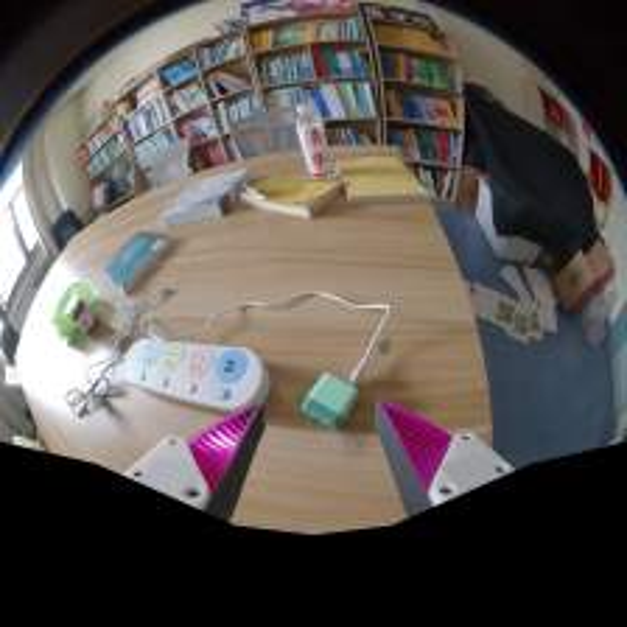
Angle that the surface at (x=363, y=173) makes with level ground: 1 degree
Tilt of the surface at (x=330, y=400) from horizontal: 2 degrees
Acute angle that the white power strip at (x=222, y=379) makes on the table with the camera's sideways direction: 7 degrees
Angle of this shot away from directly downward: 37 degrees
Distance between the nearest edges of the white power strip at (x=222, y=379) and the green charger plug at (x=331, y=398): 4.2 centimetres
